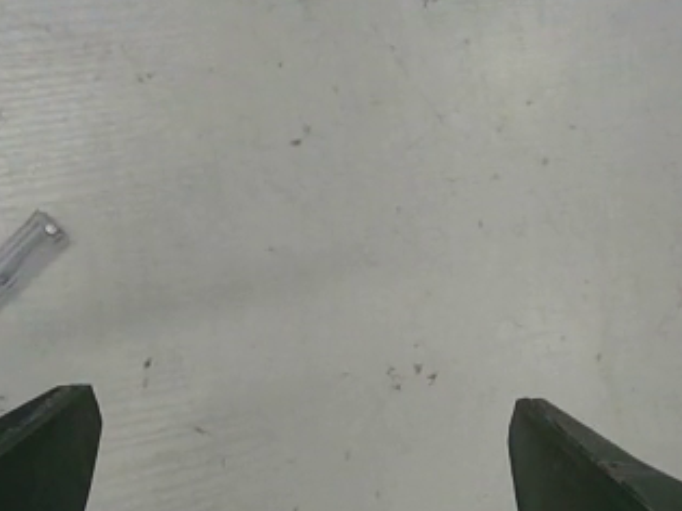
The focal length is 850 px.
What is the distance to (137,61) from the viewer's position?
0.298m

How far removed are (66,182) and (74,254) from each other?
0.080 ft

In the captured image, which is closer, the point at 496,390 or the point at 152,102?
the point at 152,102

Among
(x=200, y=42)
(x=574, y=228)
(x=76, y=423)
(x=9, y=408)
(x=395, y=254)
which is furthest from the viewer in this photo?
(x=574, y=228)

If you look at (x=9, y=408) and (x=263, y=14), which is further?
(x=263, y=14)

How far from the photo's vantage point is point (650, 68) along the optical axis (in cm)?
37.7

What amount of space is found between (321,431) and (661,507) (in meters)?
0.240

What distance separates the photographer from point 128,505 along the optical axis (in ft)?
0.981

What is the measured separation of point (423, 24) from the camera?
0.337m

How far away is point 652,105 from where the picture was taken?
0.378 meters

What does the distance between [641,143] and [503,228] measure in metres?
0.078

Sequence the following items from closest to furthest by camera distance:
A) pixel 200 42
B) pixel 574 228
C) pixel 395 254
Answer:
pixel 200 42
pixel 395 254
pixel 574 228

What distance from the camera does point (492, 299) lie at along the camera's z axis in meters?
0.351

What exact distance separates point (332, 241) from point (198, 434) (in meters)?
0.088

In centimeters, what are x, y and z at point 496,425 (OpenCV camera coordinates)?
(6.5, 7.1, 35.3)

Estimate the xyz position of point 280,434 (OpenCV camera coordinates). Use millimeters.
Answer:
(-23, 68, 319)

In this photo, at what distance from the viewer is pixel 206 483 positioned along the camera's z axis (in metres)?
0.309

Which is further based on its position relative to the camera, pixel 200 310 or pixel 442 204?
pixel 442 204

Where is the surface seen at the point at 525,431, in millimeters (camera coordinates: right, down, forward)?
(31, 30, 141)

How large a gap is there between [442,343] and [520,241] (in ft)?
0.178

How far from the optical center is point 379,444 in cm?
33.4

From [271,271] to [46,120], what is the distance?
94 mm

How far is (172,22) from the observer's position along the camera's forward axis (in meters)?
0.302
